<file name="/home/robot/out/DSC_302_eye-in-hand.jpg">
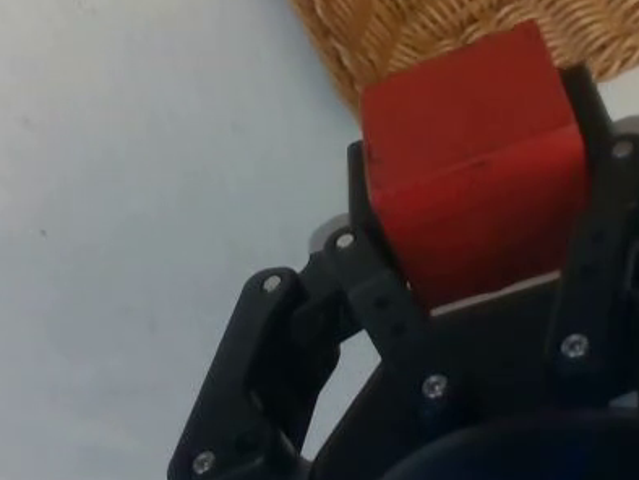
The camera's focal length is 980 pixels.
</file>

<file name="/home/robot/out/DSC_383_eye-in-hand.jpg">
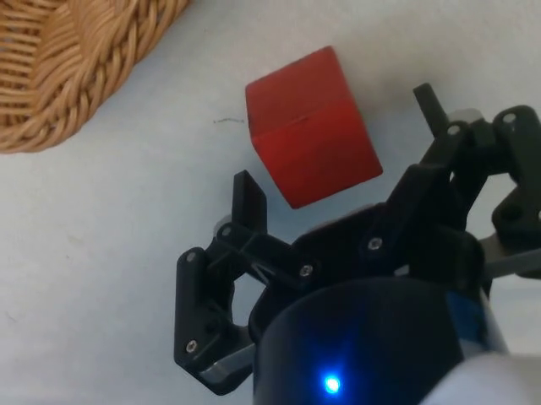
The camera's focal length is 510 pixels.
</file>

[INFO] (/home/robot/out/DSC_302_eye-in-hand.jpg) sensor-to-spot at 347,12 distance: 435 millimeters
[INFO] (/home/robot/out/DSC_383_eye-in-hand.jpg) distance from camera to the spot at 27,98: 204 millimeters
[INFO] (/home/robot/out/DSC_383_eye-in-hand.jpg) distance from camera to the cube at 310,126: 224 millimeters
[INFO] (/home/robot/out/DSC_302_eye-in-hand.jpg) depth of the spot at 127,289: 580 millimeters
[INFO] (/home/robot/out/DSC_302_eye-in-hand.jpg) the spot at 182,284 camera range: 580 millimeters
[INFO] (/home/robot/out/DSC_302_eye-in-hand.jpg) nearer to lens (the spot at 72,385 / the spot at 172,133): the spot at 172,133
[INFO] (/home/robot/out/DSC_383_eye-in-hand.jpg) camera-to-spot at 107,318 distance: 384 millimeters
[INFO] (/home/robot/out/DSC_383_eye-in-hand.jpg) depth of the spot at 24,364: 416 millimeters
